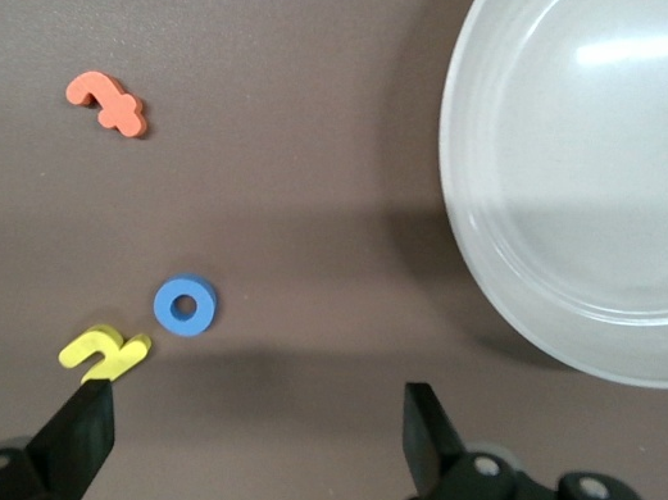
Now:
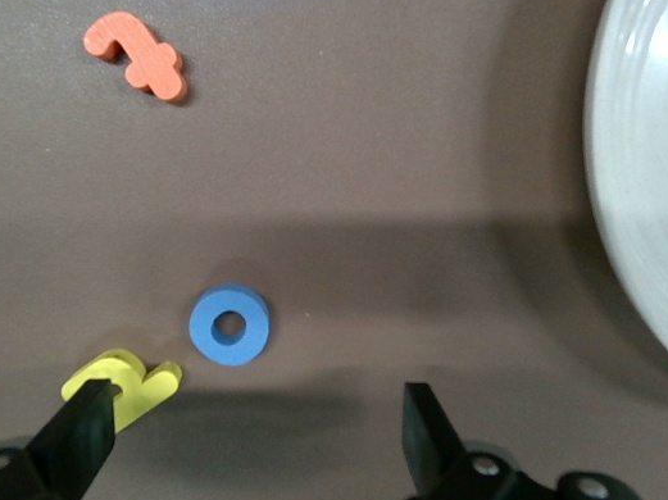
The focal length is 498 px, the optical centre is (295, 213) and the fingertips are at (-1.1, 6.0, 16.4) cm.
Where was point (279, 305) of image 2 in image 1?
[223, 289]
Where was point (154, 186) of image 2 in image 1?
[124, 200]
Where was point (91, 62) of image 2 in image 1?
[72, 107]
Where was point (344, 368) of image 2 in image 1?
[276, 338]
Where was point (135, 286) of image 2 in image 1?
[112, 276]
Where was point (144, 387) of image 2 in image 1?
[121, 353]
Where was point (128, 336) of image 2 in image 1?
[109, 315]
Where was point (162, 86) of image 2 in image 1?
[126, 126]
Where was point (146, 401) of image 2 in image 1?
[123, 364]
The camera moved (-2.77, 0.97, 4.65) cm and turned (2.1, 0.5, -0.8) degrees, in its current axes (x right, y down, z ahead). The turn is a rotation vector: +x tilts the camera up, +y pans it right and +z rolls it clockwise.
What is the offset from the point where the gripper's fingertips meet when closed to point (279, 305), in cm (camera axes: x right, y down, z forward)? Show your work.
In image 1: (223, 289)
Lens distortion: small
Without the rotation = (223, 289) rotated by (-2.1, -0.5, 0.8) degrees = (217, 307)
Parallax in x = 217 - 279 = -62 px
Pixels from centre = 217 - 295 = -78 px
Depth = (focal length · move right - pixels from centre · move ahead) / parallax = (498 · (-2.77) - (-78) · 4.65) / (-62) = (-1379.46 - (-362.7)) / (-62) = -1016.76 / (-62) = 16.4 cm
Right of the camera = (x - centre x) · depth / focal length = (279 - 295) · 16.4 / 498 = -0.5 cm
Down from the camera = (y - centre y) · depth / focal length = (305 - 213) · 16.4 / 498 = 3.0 cm
Offset = (right, down, depth) - fingertips = (-0.5, 3.0, 16.4) - (-1.1, 6.0, 16.4) = (0.6, -3.0, 0.0) cm
Between the fingers? no
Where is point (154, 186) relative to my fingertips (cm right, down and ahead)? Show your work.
In image 1: (124, 200)
Lens distortion: small
Without the rotation = (124, 200) rotated by (-2.1, -0.5, 0.8) degrees = (119, 216)
Parallax in x = 119 - 154 = -35 px
Pixels from centre = 119 - 295 = -176 px
Depth = (focal length · move right - pixels from centre · move ahead) / parallax = (498 · (-2.77) - (-176) · 4.65) / (-35) = (-1379.46 - (-818.4)) / (-35) = -561.06 / (-35) = 16.0 cm
Right of the camera = (x - centre x) · depth / focal length = (154 - 295) · 16.0 / 498 = -4.5 cm
Down from the camera = (y - centre y) · depth / focal length = (186 - 213) · 16.0 / 498 = -0.9 cm
Offset = (right, down, depth) - fingertips = (-4.5, -0.9, 16.0) - (-1.1, 6.0, 16.4) = (-3.4, -6.9, -0.4) cm
Between the fingers? no
